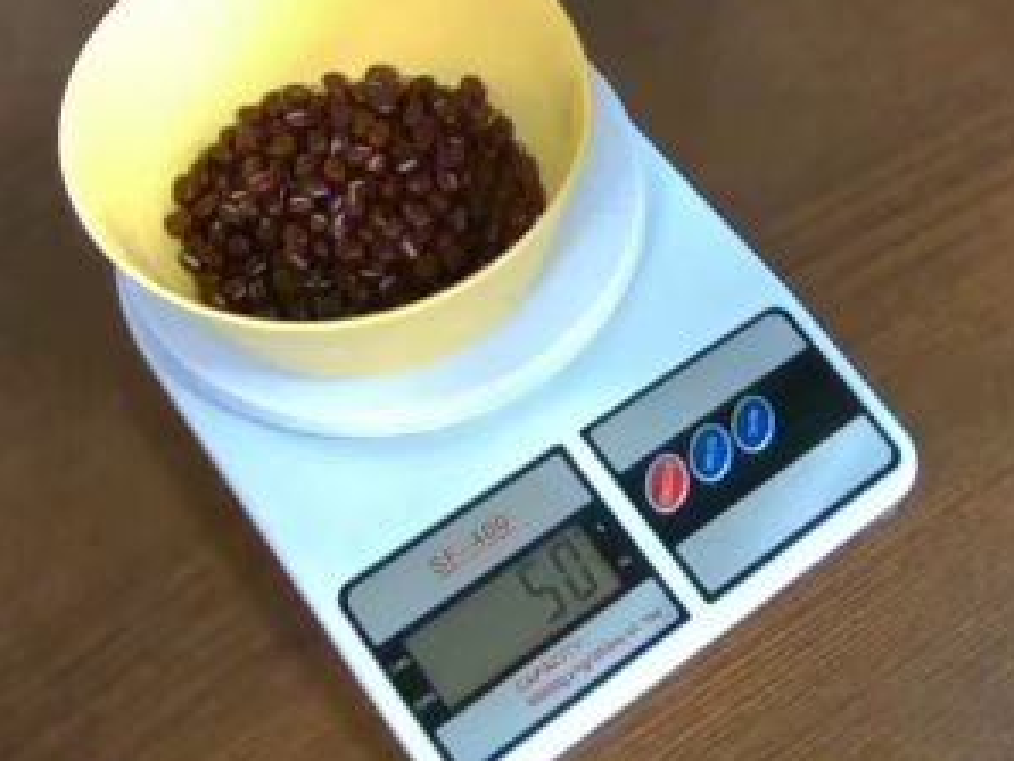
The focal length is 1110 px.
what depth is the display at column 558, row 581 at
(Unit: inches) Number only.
10.9
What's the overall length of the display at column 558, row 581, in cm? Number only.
5.2
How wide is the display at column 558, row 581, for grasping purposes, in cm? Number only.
2.0
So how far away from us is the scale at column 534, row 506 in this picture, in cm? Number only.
28.2
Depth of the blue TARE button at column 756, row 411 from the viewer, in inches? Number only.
11.7
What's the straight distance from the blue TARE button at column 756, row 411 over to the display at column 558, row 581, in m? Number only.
0.070
